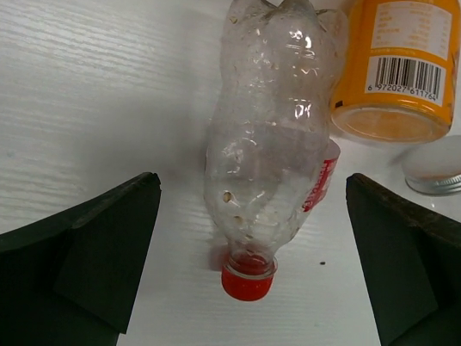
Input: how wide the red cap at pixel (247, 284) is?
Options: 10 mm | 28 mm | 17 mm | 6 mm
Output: 28 mm
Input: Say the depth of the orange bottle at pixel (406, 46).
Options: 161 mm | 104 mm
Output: 161 mm
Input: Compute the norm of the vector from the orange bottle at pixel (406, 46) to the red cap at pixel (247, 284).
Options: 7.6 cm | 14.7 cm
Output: 14.7 cm
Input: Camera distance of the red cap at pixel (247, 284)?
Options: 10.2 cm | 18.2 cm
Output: 18.2 cm
